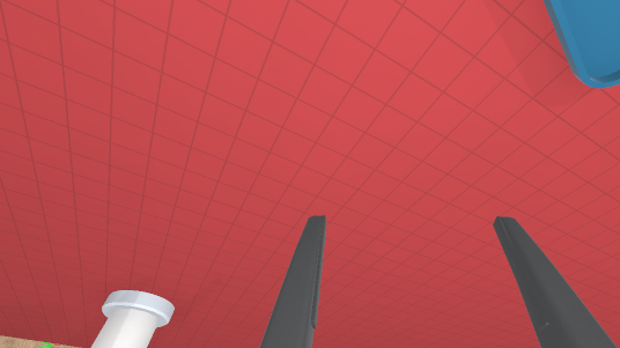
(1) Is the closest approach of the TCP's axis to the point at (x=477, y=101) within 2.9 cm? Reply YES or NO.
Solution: NO
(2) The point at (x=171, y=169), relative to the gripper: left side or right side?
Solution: left
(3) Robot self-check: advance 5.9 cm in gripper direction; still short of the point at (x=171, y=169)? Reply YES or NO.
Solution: YES
